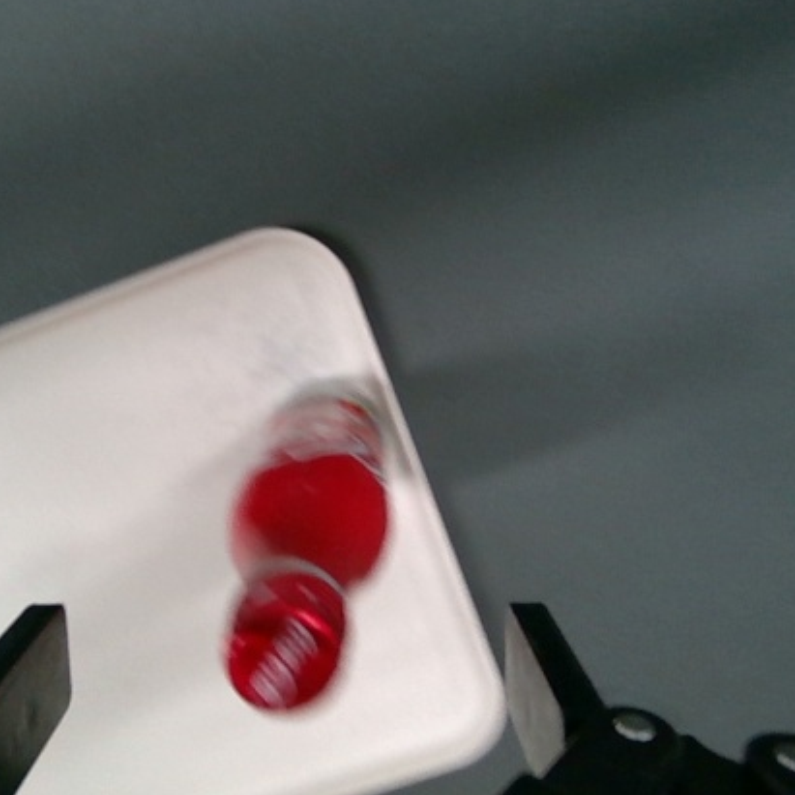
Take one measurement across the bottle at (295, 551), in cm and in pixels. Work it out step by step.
True size ≈ 4.4 cm
Opposite edges: (233, 549), (378, 555)
Apparent size = √((378 - 233)² + (555 - 549)²) = 145 px
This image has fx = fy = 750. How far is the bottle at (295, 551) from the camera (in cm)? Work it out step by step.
Distance = focal length · true size / apparent size = 750 · 4.4 / 145 = 22.8 cm
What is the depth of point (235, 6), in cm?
31.0
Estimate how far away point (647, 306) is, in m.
0.325
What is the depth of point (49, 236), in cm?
32.7
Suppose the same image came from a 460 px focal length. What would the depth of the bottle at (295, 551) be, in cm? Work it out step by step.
Distance = focal length · true size / apparent size = 460 · 4.4 / 145 = 14.0 cm
